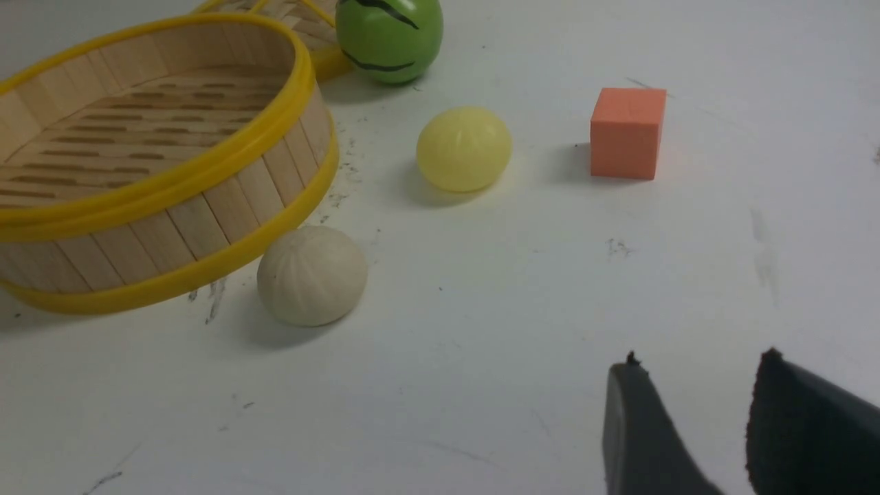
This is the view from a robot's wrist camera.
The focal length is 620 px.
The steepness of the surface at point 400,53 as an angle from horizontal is 77°.
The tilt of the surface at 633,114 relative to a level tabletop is 2°.
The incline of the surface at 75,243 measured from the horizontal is 87°.
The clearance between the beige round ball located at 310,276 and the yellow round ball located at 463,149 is 6.8 centimetres.
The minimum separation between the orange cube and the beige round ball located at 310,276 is 13.6 centimetres.
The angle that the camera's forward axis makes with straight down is 47°.
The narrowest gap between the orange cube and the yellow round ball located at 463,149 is 4.5 centimetres.
